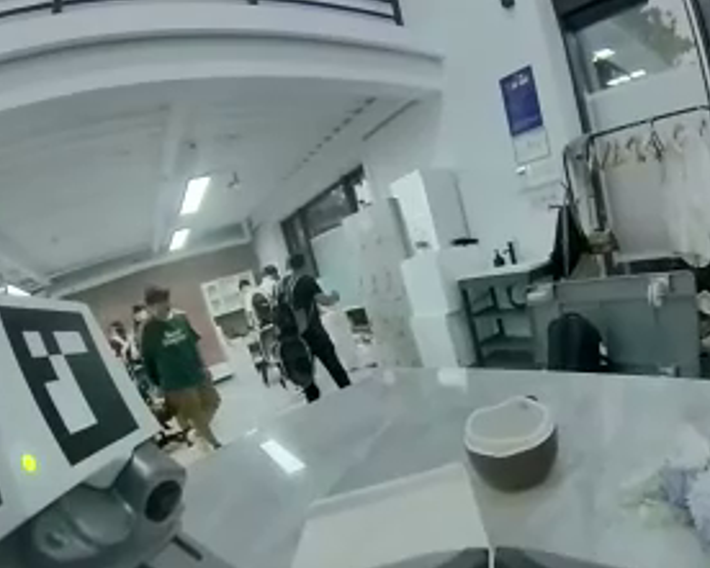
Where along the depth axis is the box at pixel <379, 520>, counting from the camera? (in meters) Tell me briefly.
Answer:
Estimated at 0.26 m.
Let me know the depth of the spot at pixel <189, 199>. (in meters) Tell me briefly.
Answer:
About 4.25 m.
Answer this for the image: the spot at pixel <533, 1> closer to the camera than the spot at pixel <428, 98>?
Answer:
Yes.
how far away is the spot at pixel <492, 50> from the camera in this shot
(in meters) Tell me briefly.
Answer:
Maybe 2.59 m.
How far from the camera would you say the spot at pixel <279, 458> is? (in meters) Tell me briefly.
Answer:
0.62 m from the camera.
